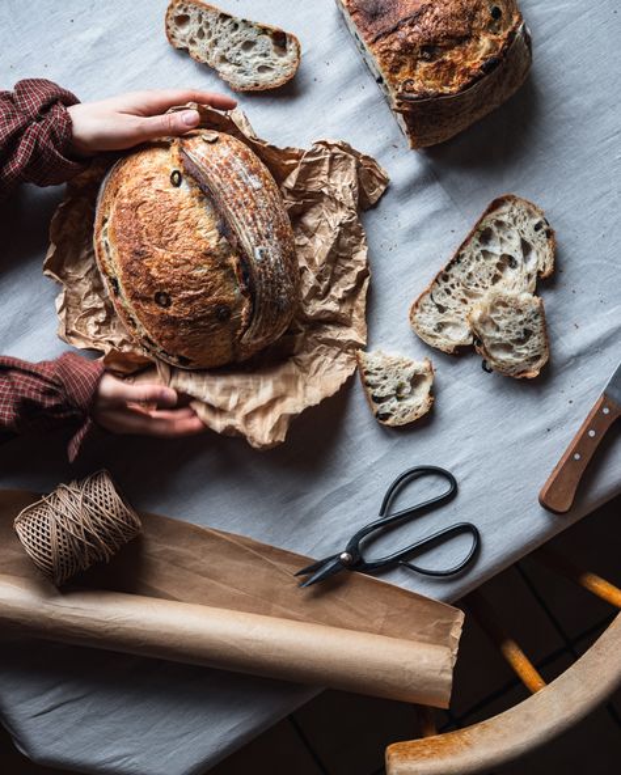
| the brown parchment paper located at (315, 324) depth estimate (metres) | 1.33 |
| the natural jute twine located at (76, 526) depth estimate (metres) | 1.28 |
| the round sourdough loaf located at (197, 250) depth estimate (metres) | 1.20 |
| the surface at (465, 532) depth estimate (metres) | 1.33 |
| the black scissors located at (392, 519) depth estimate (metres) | 1.32 |
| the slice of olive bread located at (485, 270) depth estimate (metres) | 1.33 |
